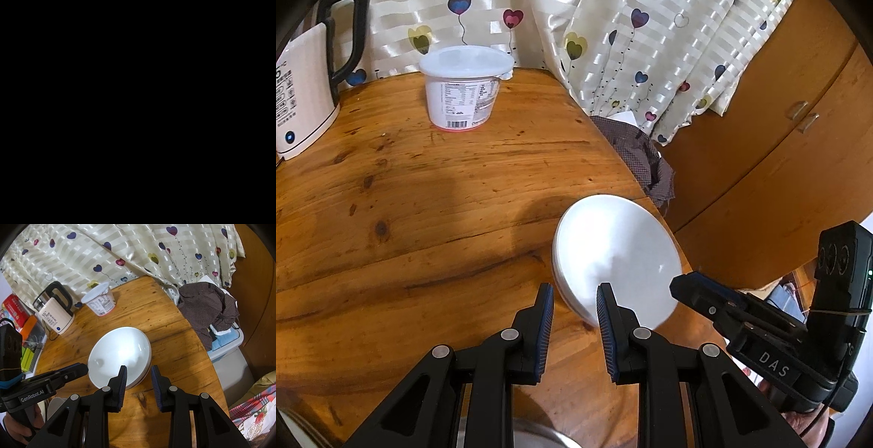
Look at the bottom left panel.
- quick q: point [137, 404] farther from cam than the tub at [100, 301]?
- nope
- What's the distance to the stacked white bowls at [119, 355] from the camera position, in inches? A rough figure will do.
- approximately 7 in
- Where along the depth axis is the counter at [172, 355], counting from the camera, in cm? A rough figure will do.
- approximately 19 cm
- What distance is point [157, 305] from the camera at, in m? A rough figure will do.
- approximately 0.29 m
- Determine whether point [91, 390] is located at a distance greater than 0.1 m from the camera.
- yep
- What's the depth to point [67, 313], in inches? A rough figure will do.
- approximately 17 in
